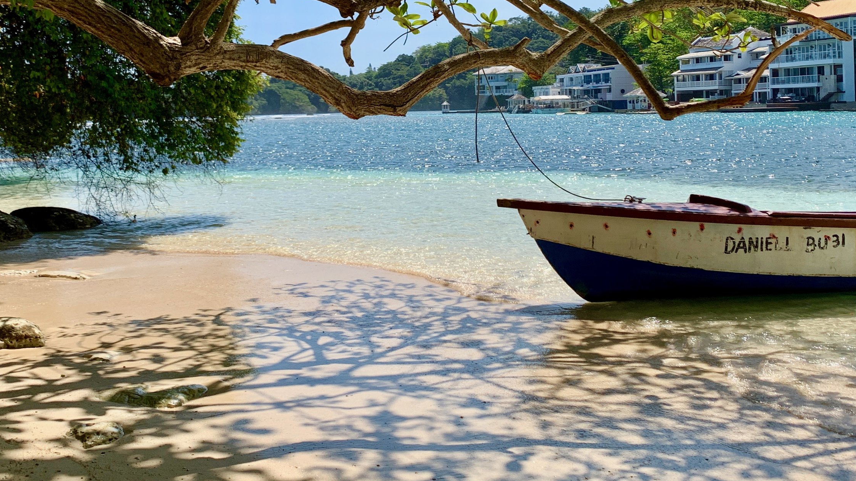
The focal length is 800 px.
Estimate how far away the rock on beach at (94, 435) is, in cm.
404.7
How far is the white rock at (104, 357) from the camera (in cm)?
599.6
